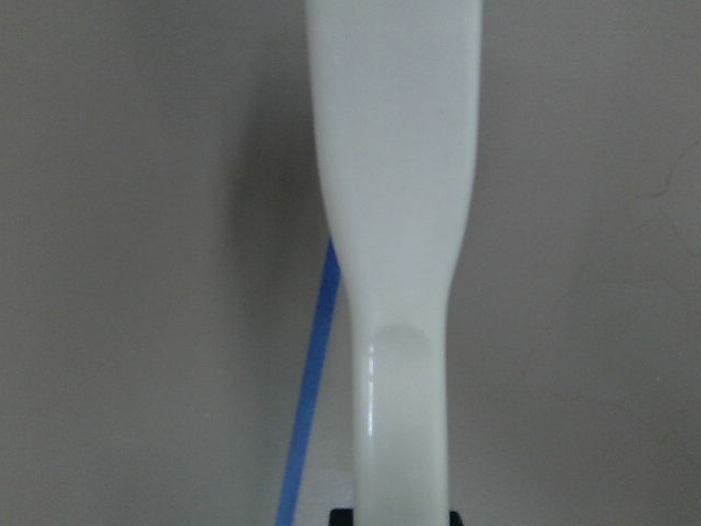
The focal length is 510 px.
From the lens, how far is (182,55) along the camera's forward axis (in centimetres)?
25.8

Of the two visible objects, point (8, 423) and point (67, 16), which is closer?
point (67, 16)

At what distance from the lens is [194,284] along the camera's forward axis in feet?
0.904

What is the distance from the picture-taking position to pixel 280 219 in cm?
27.2

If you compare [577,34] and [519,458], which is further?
[519,458]

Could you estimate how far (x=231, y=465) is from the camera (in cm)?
29.1

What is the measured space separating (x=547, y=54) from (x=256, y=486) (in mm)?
286

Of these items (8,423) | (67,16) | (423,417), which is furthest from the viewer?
(8,423)

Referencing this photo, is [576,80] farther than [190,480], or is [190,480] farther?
[190,480]

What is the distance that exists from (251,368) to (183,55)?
0.168 meters

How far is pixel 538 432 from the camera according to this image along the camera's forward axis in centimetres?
29.7

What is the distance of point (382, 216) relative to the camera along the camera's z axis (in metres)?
0.138

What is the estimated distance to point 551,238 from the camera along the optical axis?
11.05 inches

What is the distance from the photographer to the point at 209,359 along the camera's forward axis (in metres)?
0.282

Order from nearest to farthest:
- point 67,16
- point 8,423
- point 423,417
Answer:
point 423,417 < point 67,16 < point 8,423

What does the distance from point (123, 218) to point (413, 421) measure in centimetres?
20.1

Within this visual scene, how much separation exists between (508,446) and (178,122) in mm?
257

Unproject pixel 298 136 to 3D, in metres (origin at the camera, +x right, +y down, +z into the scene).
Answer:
(-0.027, -0.066, 0.266)

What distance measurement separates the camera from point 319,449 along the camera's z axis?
293 mm

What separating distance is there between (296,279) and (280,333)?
0.103 ft

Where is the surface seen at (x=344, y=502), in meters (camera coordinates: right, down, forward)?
(-0.003, 0.139, 0.298)

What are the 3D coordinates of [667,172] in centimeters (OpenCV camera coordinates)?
(17.4, -4.9, 27.8)

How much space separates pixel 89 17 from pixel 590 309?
0.306 metres
